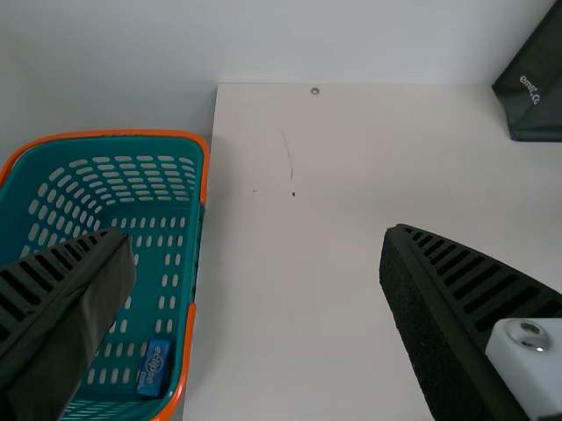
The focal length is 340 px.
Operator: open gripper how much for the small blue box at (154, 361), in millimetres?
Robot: To grasp the small blue box at (154, 361), the gripper must open about 40 mm.
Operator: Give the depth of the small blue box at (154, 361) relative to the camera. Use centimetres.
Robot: The distance from the camera to the small blue box at (154, 361) is 50.4 cm.
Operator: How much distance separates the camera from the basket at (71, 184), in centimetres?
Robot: The basket at (71, 184) appears at a camera distance of 54.4 cm.
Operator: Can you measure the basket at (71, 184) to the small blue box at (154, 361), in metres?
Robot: As the crow flies, the basket at (71, 184) to the small blue box at (154, 361) is 0.307 m.
